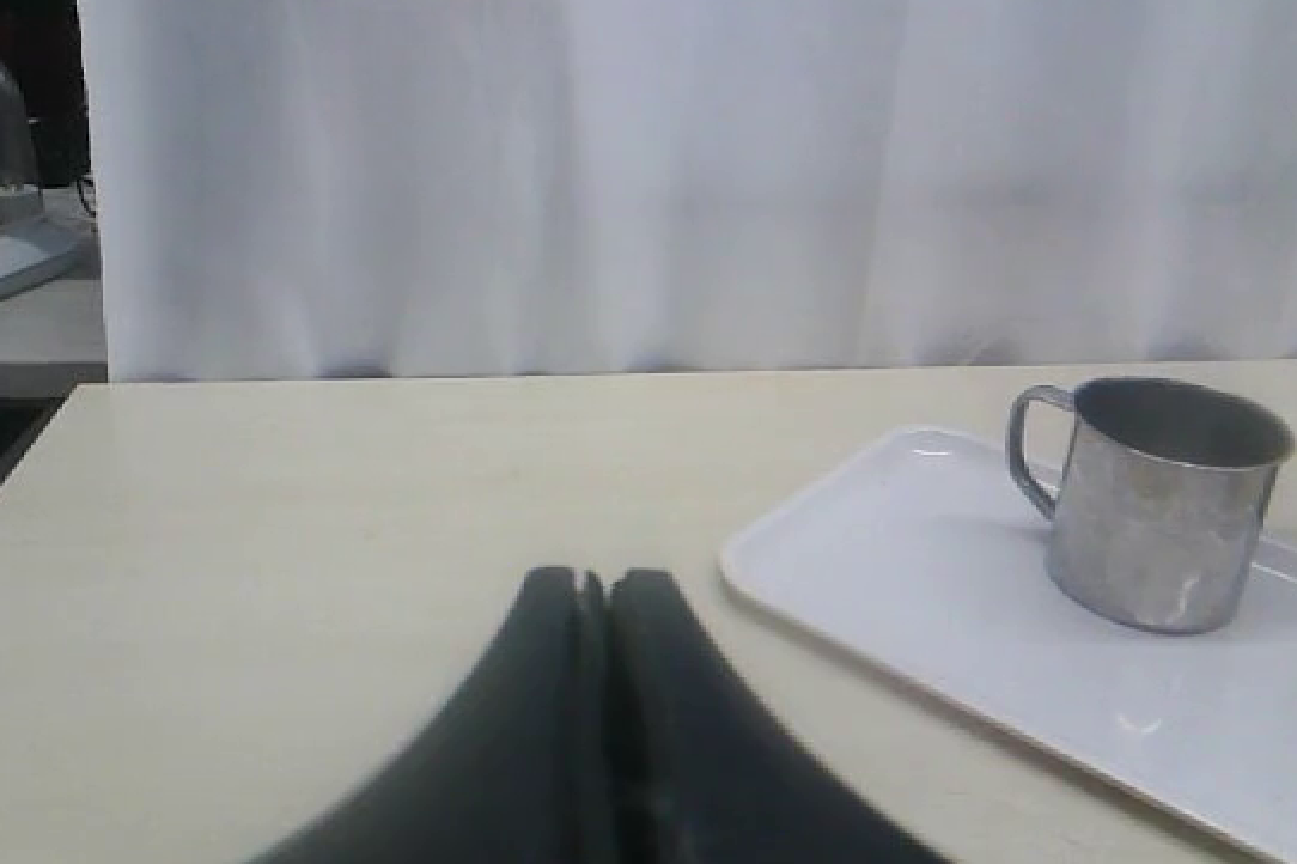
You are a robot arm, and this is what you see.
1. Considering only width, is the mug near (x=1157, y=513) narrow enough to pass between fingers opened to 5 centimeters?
No
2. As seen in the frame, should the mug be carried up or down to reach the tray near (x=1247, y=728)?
Down
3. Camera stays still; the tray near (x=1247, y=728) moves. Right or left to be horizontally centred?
Left
